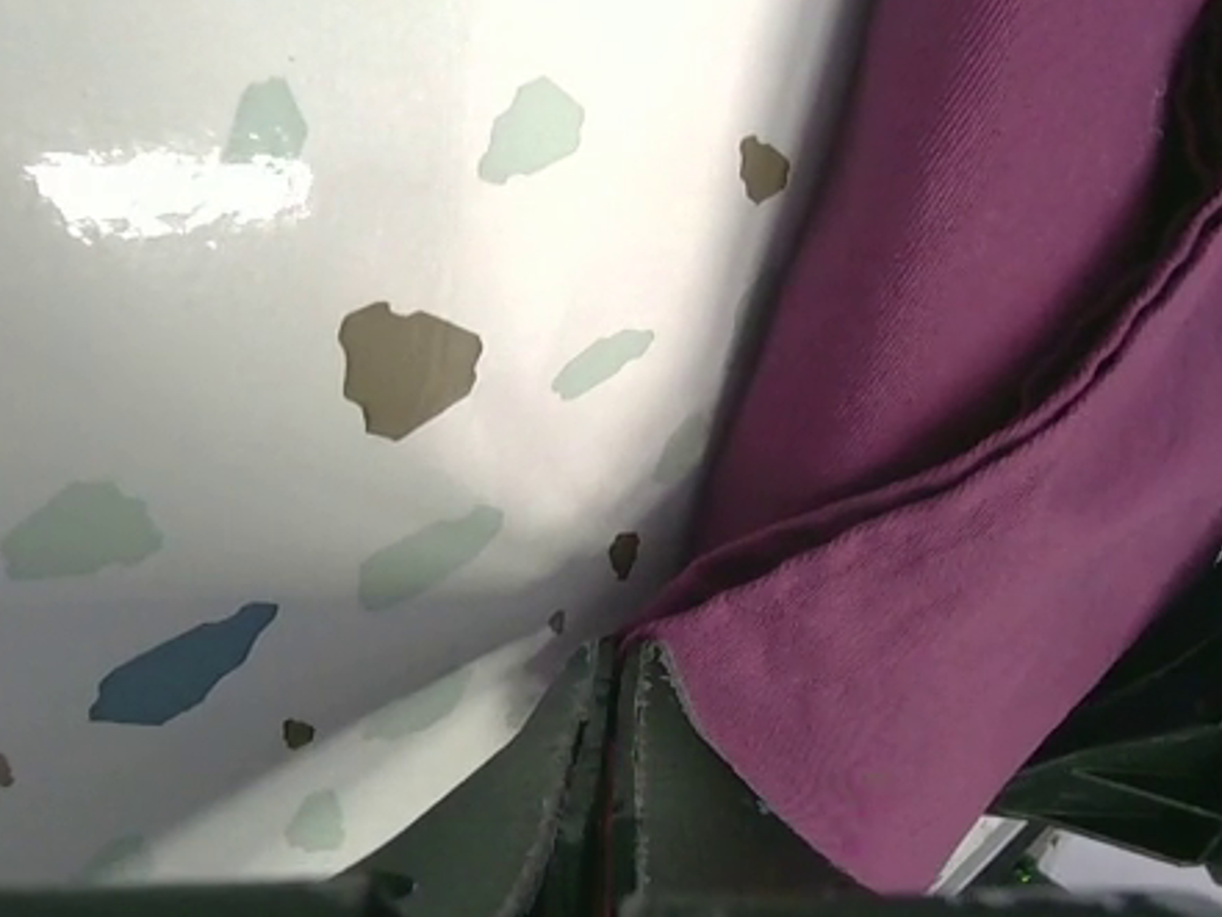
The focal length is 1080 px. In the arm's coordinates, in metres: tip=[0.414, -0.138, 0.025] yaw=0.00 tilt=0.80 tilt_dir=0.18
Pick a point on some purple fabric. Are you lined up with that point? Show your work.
Purple fabric: at (1156, 6)
Spot straight below the gripper: (557, 595)
Offset right in the image: about 0.094 m
Offset up in the image: about 0.068 m
Image right, in the arm's axes = (cos(yaw), sin(yaw)) = (cos(0.00), sin(0.00)) = (1.000, 0.000)
Image up, in the arm's axes = (-sin(yaw), cos(yaw)) = (0.000, 1.000)
Move = offset right * image right + offset up * image up = 0.094 * (1.000, 0.000) + 0.068 * (0.000, 1.000) = (0.094, 0.068) m
Target = tip + move = (0.414, -0.138) + (0.094, 0.068) = (0.508, -0.070) m
Distance to move = sqrt(0.094^2 + 0.068^2) = 0.116 m
Lined up (within 0.02 m)? 0.116 >= 0.02, so no
